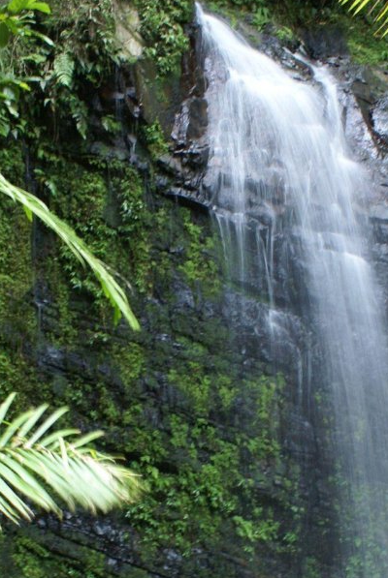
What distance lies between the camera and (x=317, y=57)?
32.1 feet

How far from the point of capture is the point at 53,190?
21.3 feet

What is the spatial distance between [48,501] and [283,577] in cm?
460

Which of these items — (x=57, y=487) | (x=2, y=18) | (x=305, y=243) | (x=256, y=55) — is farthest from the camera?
(x=256, y=55)

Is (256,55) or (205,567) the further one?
(256,55)

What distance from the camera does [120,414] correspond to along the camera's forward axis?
614 centimetres

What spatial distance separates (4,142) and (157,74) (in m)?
1.73

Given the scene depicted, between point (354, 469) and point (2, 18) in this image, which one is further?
point (354, 469)

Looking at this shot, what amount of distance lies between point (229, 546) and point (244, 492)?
1.50 ft

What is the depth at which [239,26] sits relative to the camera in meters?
9.43

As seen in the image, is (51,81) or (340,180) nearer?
(51,81)

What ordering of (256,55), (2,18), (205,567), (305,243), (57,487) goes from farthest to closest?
(256,55)
(305,243)
(205,567)
(2,18)
(57,487)

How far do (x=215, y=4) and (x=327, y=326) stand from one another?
435cm

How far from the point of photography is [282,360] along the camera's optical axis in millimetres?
6910

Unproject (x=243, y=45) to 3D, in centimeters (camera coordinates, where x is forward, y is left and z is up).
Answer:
(896, -52, 252)

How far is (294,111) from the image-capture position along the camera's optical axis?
8398mm

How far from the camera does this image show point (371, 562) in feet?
21.9

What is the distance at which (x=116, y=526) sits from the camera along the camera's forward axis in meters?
5.83

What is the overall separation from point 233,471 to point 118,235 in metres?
2.13

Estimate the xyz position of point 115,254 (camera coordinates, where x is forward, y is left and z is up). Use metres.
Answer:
(6.65, 0.63, 0.27)

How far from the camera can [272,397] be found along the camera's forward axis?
676 cm

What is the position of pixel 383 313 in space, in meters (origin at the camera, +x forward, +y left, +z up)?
(7.54, -1.75, -0.23)

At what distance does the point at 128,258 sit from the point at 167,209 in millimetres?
589
